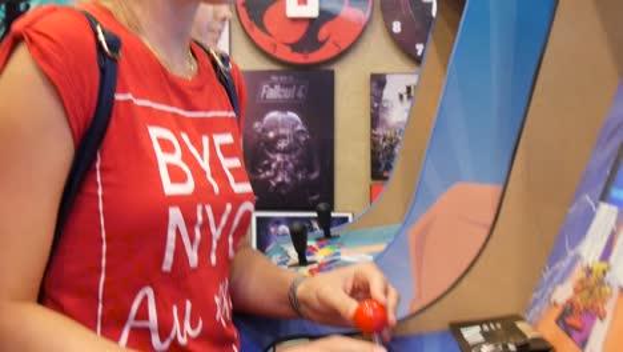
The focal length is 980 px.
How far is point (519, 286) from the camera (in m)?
1.084
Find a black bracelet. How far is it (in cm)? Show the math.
Pixel: (294, 295)
Edges: (297, 276), (297, 315)
Span in pixels = 315 − 276 = 39 px
True span ≈ 4.8 cm
Distance from the camera = focal length × true span / span in pixels = 980 × 4.8 / 39 = 120.6 cm
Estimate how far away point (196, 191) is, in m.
1.034
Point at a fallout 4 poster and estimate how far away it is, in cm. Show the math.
Pixel: (290, 138)
Edges: (288, 71), (292, 210)
Span in pixels = √((292 − 288)² + (210 − 71)²) = 139 px
True span ≈ 35.6 cm
Distance from the camera = focal length × true span / span in pixels = 980 × 35.6 / 139 = 251.0 cm
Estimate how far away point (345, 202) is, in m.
2.523
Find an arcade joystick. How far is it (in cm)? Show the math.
Pixel: (300, 243)
Edges: (297, 222), (304, 266)
Span in pixels = √((304 − 297)² + (266 − 222)²) = 45 px
True span ≈ 7.2 cm
Distance from the camera = focal length × true span / span in pixels = 980 × 7.2 / 45 = 156.8 cm
